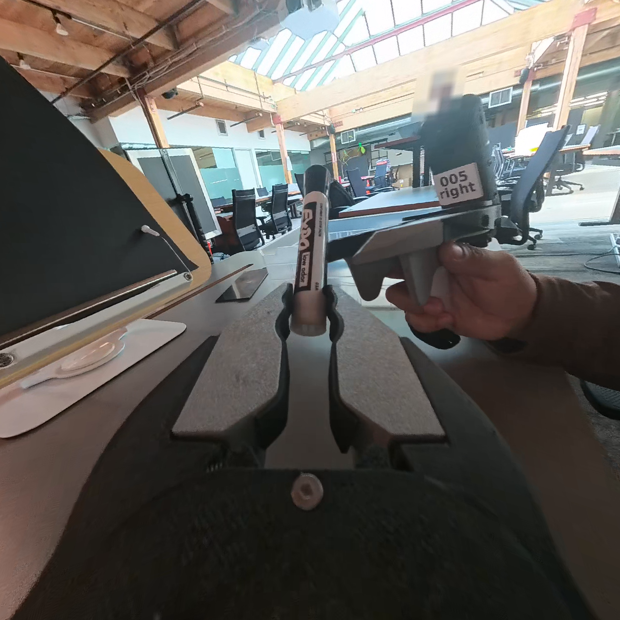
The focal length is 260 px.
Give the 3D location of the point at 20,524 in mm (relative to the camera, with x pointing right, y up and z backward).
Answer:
(-201, -148, -180)

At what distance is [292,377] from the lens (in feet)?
0.896

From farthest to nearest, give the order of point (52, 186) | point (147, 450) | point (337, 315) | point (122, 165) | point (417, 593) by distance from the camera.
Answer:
1. point (122, 165)
2. point (52, 186)
3. point (337, 315)
4. point (147, 450)
5. point (417, 593)

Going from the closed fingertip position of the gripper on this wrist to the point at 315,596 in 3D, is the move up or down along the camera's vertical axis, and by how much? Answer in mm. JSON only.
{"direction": "down", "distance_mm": 57}

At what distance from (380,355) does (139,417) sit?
0.234ft

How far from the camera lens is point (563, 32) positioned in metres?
4.277

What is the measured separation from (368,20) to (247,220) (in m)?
5.146

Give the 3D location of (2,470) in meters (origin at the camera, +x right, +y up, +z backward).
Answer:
(-0.265, -0.139, -0.224)

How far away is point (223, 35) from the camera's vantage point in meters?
3.863

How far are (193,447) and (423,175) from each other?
3171mm

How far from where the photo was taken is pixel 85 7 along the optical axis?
123.26 inches

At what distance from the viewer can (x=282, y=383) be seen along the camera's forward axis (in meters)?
0.077

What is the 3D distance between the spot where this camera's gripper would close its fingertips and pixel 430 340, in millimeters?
155

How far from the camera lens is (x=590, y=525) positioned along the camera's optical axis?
131 millimetres

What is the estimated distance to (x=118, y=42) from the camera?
13.516ft

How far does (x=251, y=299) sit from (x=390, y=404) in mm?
447

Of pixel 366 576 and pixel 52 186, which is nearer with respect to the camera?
pixel 366 576

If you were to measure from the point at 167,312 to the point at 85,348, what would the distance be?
0.139 meters

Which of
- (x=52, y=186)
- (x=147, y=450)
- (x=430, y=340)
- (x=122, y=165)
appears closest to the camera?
(x=147, y=450)

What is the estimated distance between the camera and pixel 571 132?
15.415 feet

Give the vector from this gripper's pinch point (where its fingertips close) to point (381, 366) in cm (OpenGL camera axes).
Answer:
(2.3, -3.3, 7.0)

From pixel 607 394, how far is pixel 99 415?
1.741ft

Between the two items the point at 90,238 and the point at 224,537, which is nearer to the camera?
the point at 224,537

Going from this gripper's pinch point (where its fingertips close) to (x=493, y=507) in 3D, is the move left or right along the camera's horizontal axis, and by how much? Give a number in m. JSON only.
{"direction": "right", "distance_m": 0.036}

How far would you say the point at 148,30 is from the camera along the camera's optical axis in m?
3.776

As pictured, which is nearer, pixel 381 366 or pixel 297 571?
pixel 297 571

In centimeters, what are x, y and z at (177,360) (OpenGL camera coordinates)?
(-17.3, -6.6, -34.0)
